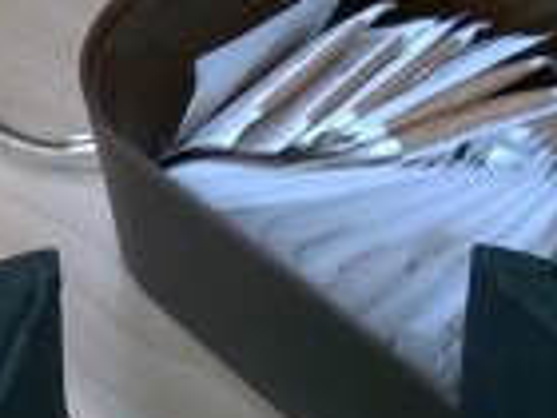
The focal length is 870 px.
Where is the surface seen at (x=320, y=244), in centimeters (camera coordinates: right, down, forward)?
(0.9, 0.8, 19.6)

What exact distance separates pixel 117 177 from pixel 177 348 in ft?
0.17

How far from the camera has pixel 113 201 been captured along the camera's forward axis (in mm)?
212

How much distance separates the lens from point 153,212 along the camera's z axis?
195 millimetres

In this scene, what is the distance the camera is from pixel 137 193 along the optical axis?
0.20m

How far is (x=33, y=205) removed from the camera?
25.5 centimetres

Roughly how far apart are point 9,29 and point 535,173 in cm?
19.4

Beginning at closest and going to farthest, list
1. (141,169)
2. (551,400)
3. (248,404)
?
1. (551,400)
2. (141,169)
3. (248,404)

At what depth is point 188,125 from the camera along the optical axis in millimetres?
230

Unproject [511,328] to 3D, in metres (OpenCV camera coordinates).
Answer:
(0.023, 0.012, 0.090)

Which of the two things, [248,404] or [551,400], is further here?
[248,404]

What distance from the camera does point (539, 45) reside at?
24.9 centimetres

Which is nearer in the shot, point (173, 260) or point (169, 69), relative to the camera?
point (173, 260)

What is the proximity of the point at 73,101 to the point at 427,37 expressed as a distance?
0.376ft

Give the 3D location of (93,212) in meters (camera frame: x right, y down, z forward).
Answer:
(-0.055, 0.001, 0.254)

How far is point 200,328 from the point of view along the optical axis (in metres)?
0.22

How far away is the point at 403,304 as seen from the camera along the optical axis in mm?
188

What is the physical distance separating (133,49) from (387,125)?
0.218 ft

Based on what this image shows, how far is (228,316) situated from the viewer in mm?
200

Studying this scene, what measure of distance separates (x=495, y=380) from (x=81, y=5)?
0.26 metres

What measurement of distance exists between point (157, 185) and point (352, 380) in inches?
2.25

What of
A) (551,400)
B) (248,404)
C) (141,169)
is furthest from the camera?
(248,404)

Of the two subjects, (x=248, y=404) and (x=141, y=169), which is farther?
(x=248, y=404)
